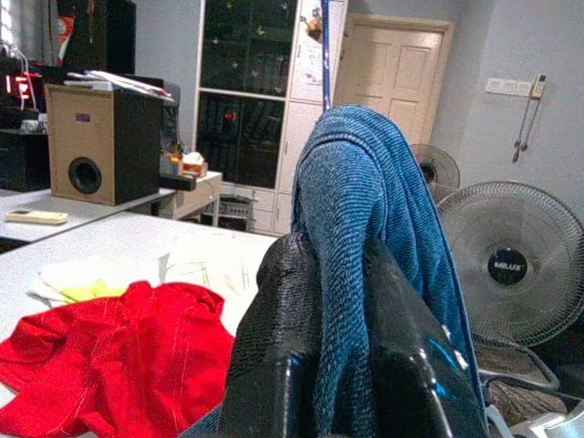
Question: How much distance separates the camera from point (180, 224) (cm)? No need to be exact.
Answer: 110 cm.

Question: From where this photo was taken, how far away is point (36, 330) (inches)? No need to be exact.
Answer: 19 in.

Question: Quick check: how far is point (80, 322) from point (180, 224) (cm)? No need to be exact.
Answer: 62 cm.

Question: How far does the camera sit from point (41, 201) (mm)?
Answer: 1142 mm.

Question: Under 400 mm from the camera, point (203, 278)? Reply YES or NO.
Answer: NO.

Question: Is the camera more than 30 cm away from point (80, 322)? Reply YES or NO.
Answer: YES.

